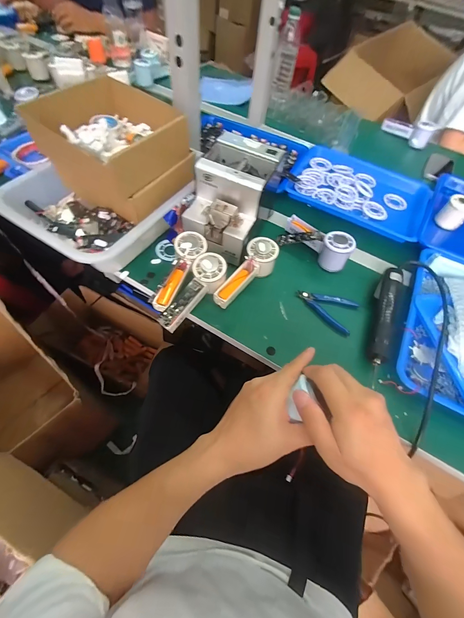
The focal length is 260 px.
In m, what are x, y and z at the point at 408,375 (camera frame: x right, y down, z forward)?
(0.282, 0.108, 0.416)

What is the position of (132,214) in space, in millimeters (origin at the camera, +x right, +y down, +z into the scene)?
(-177, -168, 470)

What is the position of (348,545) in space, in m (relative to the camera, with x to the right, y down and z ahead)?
(0.194, 0.395, 0.429)

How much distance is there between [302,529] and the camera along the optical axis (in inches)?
16.64

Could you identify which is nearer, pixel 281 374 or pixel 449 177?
pixel 281 374

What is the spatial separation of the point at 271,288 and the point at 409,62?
168.3cm

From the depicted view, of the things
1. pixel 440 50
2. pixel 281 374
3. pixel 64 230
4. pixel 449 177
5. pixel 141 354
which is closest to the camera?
pixel 281 374

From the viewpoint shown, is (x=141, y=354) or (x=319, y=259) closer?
(x=319, y=259)

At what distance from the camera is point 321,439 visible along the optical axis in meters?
0.26

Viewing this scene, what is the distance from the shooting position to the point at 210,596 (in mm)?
308

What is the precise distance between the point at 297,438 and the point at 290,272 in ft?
1.09

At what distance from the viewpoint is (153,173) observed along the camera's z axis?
0.46 metres

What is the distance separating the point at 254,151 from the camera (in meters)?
0.48

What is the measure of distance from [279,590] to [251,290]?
1.495 feet

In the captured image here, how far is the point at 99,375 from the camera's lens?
870mm

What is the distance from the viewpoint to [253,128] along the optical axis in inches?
31.53

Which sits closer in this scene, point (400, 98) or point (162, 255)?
point (162, 255)

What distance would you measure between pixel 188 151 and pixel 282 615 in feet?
2.38

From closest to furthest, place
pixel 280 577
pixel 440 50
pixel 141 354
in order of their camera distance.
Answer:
pixel 280 577
pixel 141 354
pixel 440 50

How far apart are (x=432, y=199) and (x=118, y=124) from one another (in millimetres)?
750

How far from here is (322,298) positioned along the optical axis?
0.49 m

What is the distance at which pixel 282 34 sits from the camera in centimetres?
79.3

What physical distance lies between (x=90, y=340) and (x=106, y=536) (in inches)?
41.54
